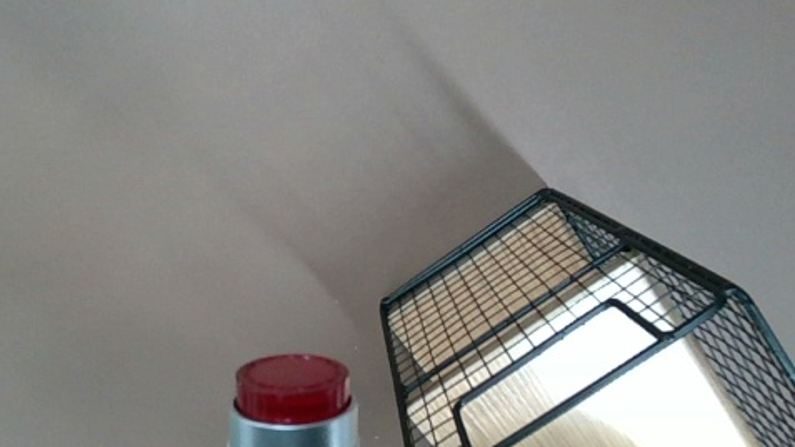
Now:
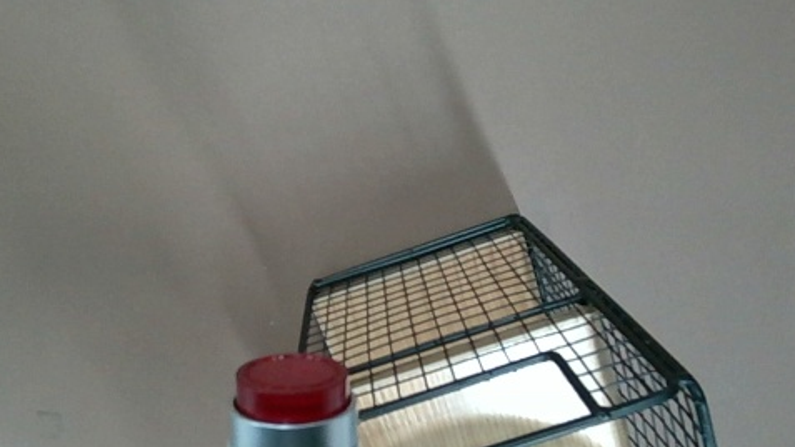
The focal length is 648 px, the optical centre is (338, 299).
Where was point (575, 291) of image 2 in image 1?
[617, 241]
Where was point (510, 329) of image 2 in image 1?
[569, 290]
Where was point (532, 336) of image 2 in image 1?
[590, 291]
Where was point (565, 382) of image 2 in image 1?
[630, 321]
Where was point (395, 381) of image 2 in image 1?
[483, 363]
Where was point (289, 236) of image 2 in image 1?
[349, 267]
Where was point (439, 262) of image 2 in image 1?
[488, 251]
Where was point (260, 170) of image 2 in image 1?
[308, 218]
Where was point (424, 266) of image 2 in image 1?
[476, 258]
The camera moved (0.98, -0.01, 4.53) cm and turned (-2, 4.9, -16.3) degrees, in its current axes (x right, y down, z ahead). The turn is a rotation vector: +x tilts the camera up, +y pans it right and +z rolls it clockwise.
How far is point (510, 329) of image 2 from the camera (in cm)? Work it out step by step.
Same point in image 1: (569, 290)
Lens distortion: small
Without the rotation = (569, 290) rotated by (2, -4.9, 16.3) degrees = (505, 324)
Parallax in x = 505 − 510 = -5 px, too small to triangulate
Depth by eye ≈ 31.0 cm
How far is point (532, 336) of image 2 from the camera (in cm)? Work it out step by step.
Same point in image 1: (590, 291)
Lens distortion: small
Without the rotation = (590, 291) rotated by (2, -4.9, 16.3) degrees = (524, 331)
Parallax in x = 524 − 532 = -8 px, too small to triangulate
Depth by eye ≈ 29.7 cm
